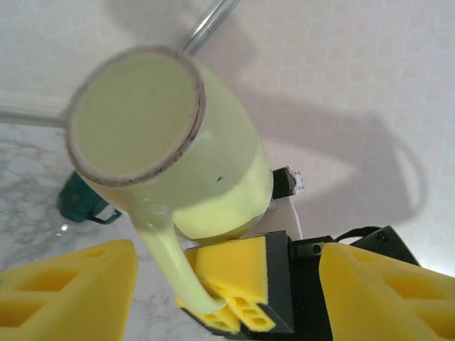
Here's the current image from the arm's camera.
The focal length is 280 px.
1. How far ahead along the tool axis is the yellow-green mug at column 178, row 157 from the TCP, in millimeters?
10 millimeters.
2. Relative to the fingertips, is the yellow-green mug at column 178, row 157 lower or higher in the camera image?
Higher.
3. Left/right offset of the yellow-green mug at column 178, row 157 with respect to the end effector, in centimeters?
Left by 1.6 centimeters.
